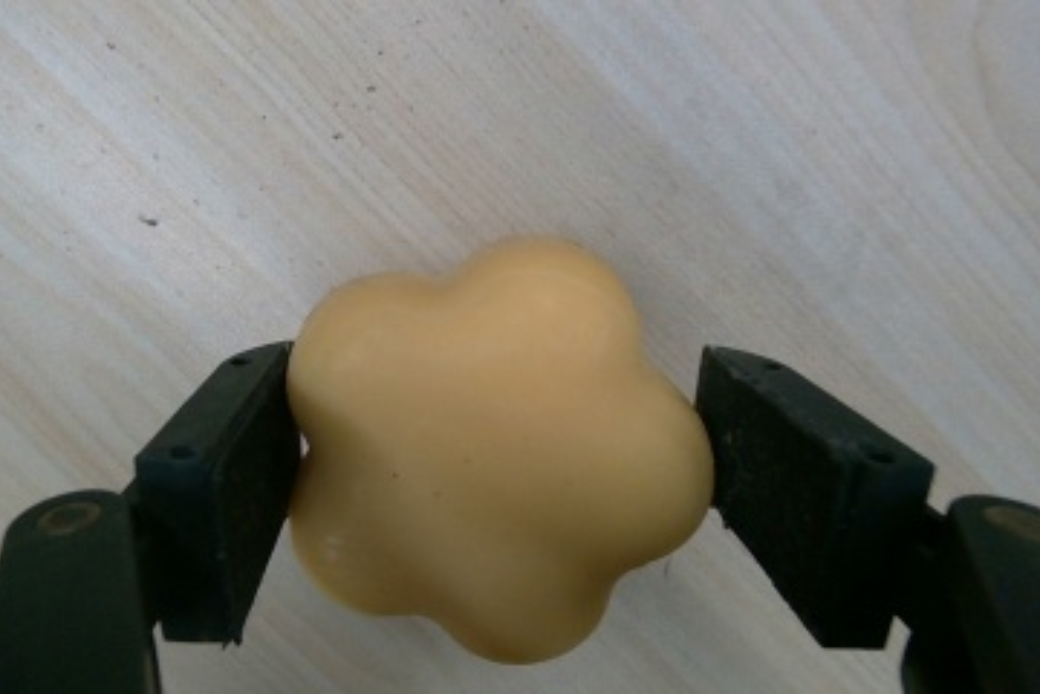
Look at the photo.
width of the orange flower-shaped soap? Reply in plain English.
5.4cm or so.
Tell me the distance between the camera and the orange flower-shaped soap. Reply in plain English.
Maybe 7.5cm.
